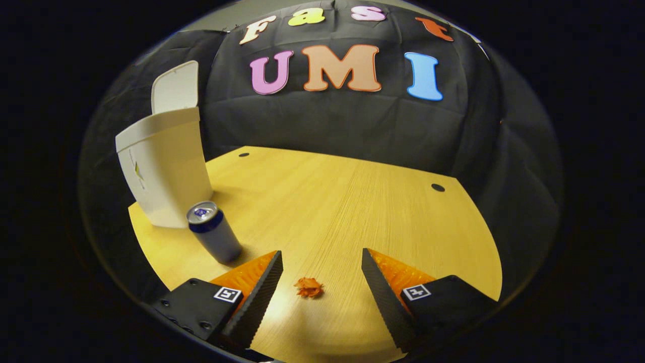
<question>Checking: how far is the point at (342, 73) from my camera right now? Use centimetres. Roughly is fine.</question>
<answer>approx. 58 cm</answer>
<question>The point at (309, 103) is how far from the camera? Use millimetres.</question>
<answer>approx. 720 mm</answer>
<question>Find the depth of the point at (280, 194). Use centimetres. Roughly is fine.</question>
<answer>approx. 45 cm</answer>
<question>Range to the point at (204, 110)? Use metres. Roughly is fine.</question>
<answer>approx. 0.96 m</answer>
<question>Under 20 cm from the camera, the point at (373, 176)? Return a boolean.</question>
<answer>false</answer>
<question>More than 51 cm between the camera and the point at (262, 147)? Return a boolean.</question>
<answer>true</answer>
